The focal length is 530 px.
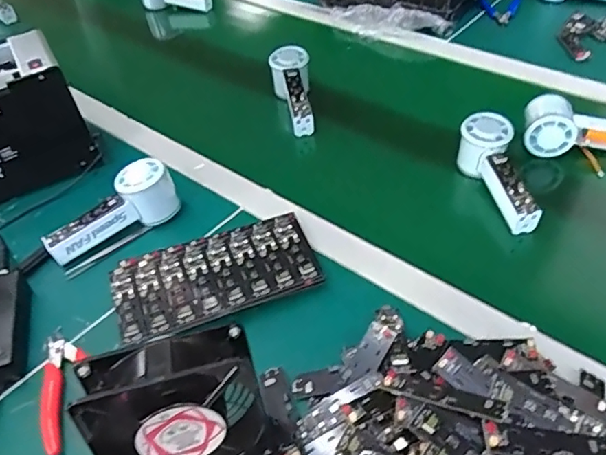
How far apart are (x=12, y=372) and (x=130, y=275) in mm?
136

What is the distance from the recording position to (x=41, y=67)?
0.623m

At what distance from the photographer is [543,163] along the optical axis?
680 mm

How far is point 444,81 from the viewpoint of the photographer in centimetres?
105.1

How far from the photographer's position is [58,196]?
2.235ft

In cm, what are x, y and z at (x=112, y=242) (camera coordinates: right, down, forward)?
(-21.7, 1.7, 60.9)

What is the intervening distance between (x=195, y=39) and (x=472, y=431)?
105.7cm

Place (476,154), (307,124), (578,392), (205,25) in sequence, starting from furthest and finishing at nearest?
(205,25) → (307,124) → (476,154) → (578,392)

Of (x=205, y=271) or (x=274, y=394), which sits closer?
(x=274, y=394)

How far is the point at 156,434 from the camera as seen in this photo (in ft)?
1.200

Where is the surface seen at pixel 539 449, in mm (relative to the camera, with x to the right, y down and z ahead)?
(162, 152, 365)

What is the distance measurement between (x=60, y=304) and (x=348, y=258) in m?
0.308

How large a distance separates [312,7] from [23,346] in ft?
2.650

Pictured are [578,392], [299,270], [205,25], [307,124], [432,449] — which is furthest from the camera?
[205,25]

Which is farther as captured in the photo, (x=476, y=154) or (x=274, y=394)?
(x=476, y=154)

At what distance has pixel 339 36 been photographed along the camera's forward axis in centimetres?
100.2

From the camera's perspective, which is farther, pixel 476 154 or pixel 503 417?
pixel 476 154

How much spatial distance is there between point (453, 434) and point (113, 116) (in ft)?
2.212

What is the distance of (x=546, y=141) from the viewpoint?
65.5 centimetres

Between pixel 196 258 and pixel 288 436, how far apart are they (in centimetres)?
21.2

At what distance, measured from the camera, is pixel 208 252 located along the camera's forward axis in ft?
1.828

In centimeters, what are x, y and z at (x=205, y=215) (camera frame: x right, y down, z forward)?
(-11.5, -1.4, 63.2)

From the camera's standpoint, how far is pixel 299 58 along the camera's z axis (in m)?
0.786
